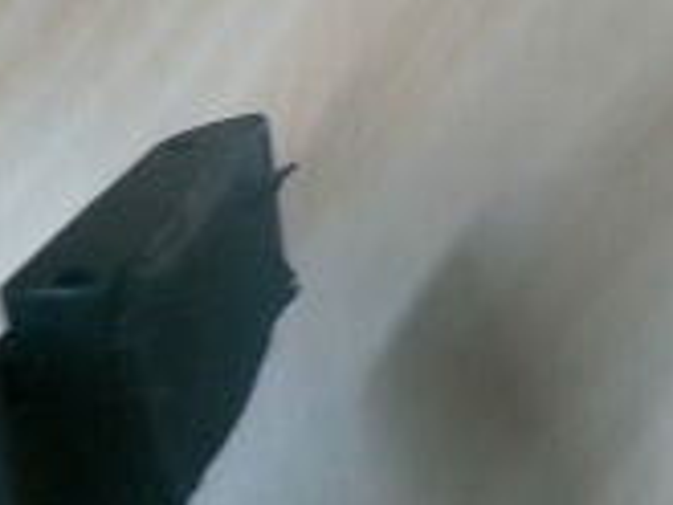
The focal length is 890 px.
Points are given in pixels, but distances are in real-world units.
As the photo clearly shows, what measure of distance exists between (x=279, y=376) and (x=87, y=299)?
5.4cm

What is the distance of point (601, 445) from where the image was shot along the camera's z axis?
10.9cm

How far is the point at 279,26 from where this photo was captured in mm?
139

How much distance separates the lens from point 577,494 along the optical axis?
108 millimetres

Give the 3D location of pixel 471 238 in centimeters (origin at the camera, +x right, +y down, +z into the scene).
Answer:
(1.8, -0.2, 12.1)

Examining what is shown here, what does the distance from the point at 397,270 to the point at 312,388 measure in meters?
0.019

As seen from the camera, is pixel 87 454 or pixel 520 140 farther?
pixel 520 140

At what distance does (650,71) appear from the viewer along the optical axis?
11.8 cm

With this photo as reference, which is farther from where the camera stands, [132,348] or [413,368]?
[413,368]

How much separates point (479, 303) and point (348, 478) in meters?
0.028

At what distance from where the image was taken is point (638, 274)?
11.2 cm

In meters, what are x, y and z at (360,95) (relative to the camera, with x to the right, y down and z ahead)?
(0.004, -0.023, 0.132)

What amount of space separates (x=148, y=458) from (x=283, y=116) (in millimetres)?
68

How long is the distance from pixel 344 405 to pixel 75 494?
4.7 cm

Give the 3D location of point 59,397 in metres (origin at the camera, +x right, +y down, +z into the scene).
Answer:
(-0.021, 0.011, 0.077)

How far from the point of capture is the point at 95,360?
0.075m

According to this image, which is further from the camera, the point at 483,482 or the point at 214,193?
the point at 483,482

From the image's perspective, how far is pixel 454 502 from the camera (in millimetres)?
113

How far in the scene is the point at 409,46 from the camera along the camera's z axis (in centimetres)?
13.1

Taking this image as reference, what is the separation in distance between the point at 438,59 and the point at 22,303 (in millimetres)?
74

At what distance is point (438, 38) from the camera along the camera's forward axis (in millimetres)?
130
